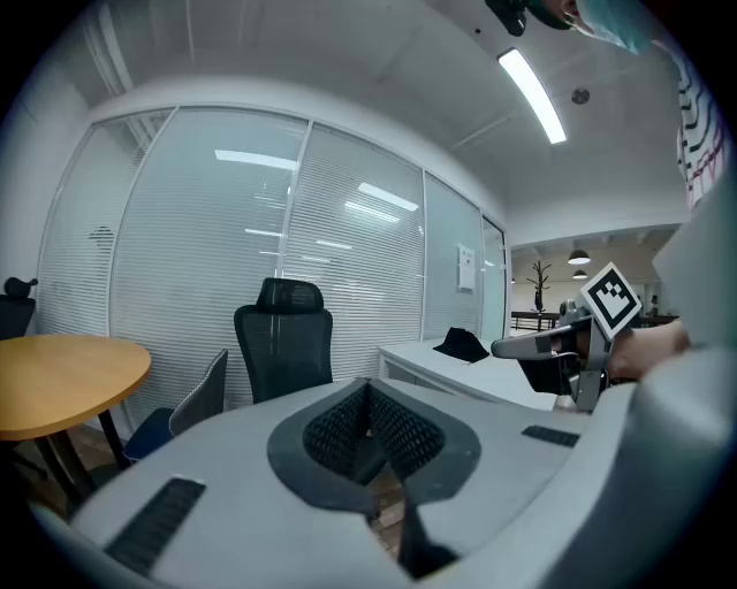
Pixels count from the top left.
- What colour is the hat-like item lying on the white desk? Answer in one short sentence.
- It is black.
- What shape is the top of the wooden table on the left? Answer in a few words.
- Round
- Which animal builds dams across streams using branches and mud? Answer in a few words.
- The beaver
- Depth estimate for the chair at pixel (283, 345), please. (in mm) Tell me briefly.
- Somewhere near 786 mm.
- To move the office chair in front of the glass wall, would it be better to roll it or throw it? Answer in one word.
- Roll
